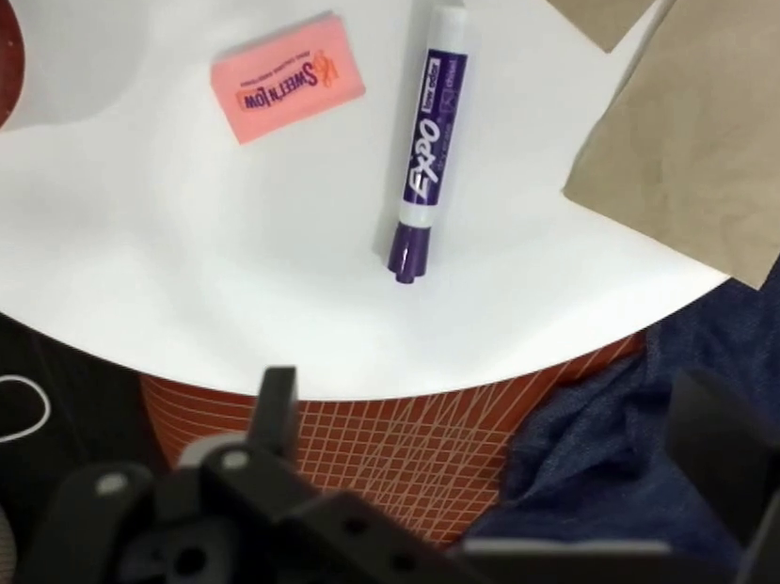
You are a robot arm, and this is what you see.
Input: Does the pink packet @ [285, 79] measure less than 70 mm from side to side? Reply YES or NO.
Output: YES
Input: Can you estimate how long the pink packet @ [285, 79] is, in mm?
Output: It comes to about 61 mm.
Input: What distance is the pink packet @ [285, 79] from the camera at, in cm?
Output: Maybe 29.9 cm.
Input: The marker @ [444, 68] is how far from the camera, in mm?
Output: 288 mm or so.
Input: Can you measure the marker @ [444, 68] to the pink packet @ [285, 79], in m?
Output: Around 0.068 m.
